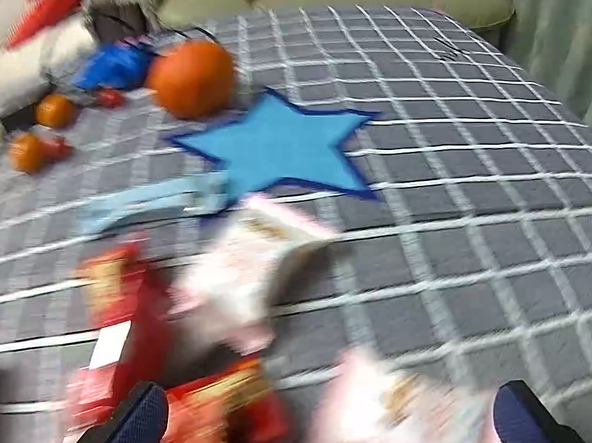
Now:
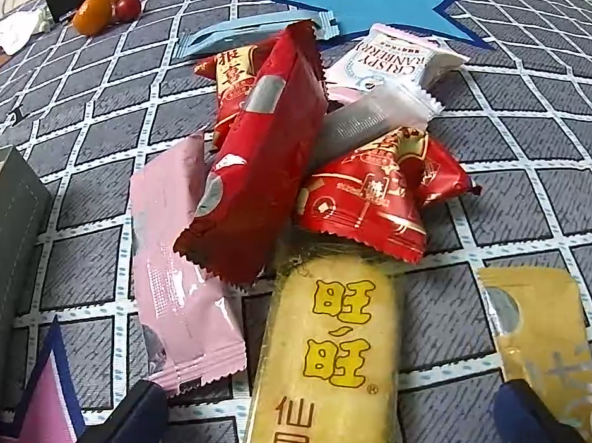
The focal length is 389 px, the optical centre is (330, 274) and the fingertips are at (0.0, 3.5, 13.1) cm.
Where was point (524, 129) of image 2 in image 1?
[383, 315]
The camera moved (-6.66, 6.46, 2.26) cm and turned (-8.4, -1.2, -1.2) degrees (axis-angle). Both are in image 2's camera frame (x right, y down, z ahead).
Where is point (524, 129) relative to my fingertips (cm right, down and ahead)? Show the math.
Match in image 1: (383, 315)
Lens distortion: too large to triangulate
Depth by eye ~ 16.5 cm
Right of the camera ~ 9.6 cm
Down from the camera ~ -7.2 cm
From the fingertips = (right, down, depth) - fingertips = (9.6, -7.2, 16.5) - (0.0, 3.5, 13.1) = (9.6, -10.7, 3.4) cm
Between the fingers? no
